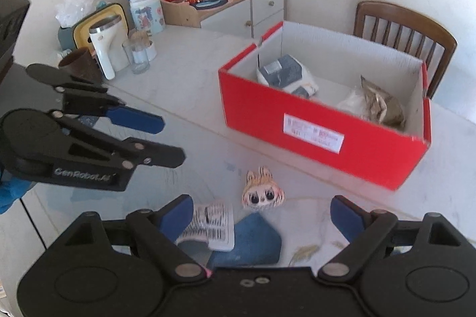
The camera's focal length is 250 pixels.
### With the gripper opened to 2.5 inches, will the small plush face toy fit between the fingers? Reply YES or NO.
YES

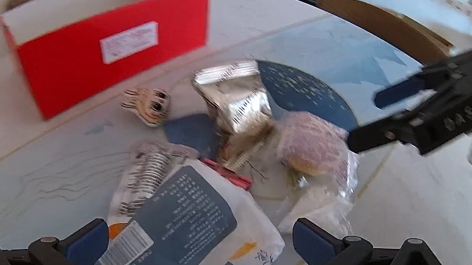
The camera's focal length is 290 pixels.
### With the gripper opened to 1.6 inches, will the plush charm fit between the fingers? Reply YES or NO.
NO

